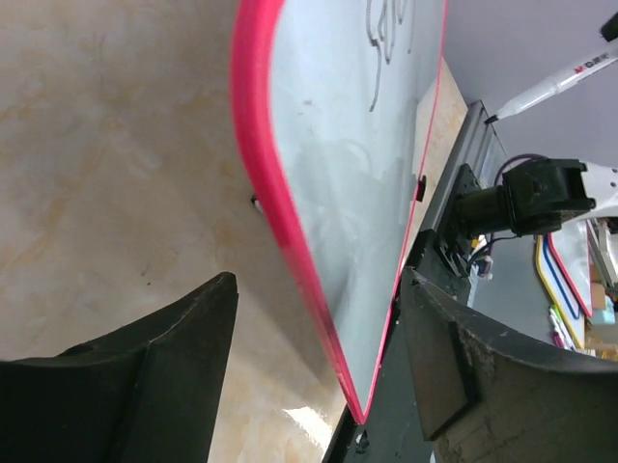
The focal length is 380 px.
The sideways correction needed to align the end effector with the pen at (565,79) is 12.2cm right.
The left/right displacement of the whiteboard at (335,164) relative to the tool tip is 0.5cm right.
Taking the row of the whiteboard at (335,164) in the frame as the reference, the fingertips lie below it.
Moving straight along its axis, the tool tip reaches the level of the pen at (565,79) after 9.5cm.
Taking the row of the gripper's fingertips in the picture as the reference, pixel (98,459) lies below it.
